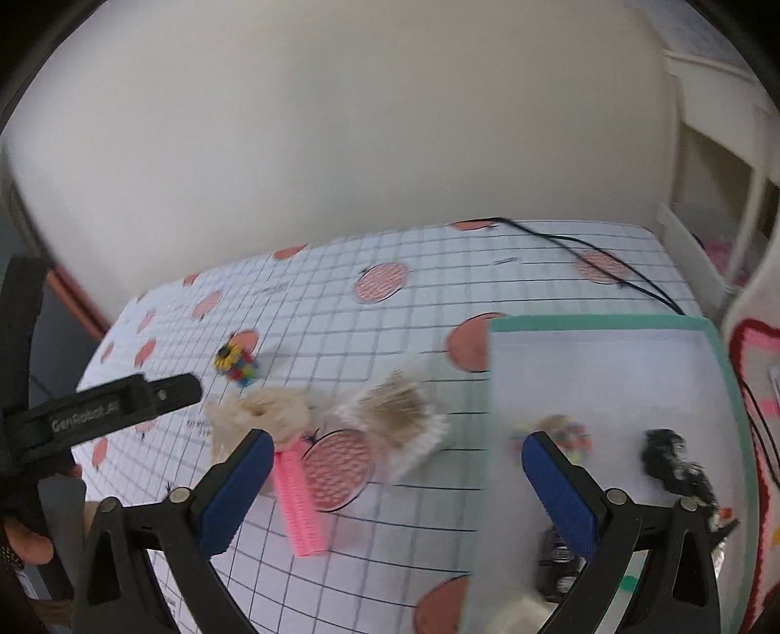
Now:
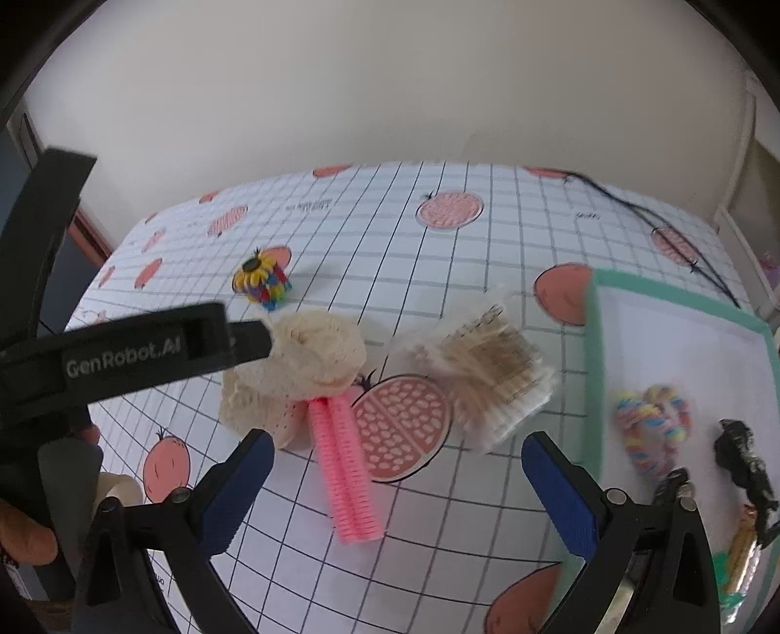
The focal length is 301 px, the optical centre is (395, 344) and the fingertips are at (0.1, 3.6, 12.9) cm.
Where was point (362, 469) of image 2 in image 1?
[307, 502]
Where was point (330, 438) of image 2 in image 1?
[284, 481]
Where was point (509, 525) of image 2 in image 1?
[424, 541]
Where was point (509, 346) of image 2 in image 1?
[405, 402]
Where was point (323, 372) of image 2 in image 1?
[275, 434]
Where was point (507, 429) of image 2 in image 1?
[404, 467]
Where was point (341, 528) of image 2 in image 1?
[296, 547]
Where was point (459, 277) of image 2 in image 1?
[384, 345]
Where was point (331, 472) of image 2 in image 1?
[285, 505]
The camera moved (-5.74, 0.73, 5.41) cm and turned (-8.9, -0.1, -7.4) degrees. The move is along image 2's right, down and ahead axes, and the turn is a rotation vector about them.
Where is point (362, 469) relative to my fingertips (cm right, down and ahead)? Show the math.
Same point in image 1: (307, 502)
Lens distortion: too large to triangulate
Depth ≈ 14.6 cm
Right of the camera ≈ -1.7 cm
Down from the camera ≈ 6.5 cm
From the fingertips = (right, down, depth) - fingertips = (-1.7, 6.5, 14.6) - (0.1, 3.6, 12.9) = (-1.8, 2.9, 1.7) cm
Between the fingers? no
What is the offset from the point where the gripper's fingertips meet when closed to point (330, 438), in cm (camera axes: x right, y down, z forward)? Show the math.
Same point in image 1: (284, 481)
Lens distortion: too large to triangulate
Depth ≈ 15.3 cm
Right of the camera ≈ -3.5 cm
Down from the camera ≈ 5.1 cm
From the fingertips = (right, down, depth) - fingertips = (-3.5, 5.1, 15.3) - (0.1, 3.6, 12.9) = (-3.6, 1.5, 2.4) cm
Between the fingers? no
